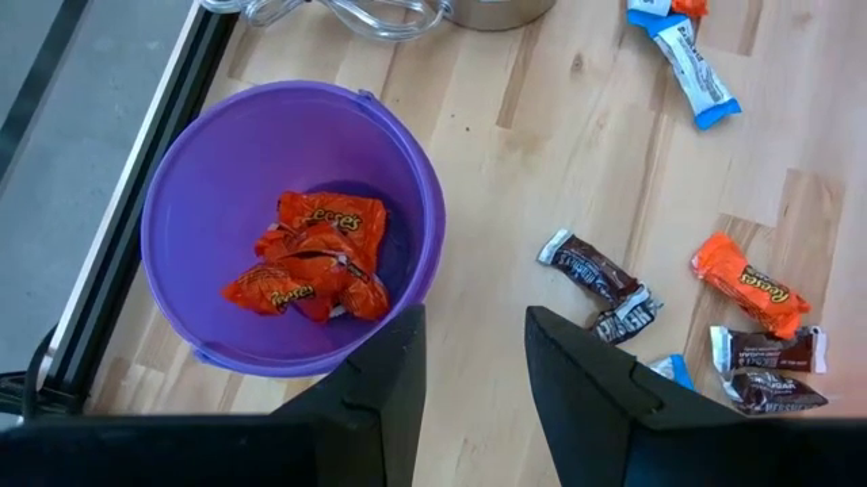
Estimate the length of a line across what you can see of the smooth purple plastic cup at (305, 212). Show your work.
Actual size ≈ 14.6 cm
Edges: (168, 318), (409, 133)
Size in the image = √((409 - 168)² + (318 - 133)²) = 304 px
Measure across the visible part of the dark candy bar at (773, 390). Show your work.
Actual size ≈ 5.8 cm
Edges: (727, 394), (812, 388)
Size in the image = √((812 - 727)² + (394 - 388)²) = 85 px
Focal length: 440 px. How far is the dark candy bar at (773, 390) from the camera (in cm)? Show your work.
Depth = focal length × actual size / size in the image = 440 × 5.8 / 85 = 30.0 cm
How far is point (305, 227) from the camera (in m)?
0.303
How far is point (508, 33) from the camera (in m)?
0.348
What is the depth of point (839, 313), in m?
0.309
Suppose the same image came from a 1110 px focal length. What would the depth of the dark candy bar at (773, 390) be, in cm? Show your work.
Depth = focal length × actual size / size in the image = 1110 × 5.8 / 85 = 75.7 cm
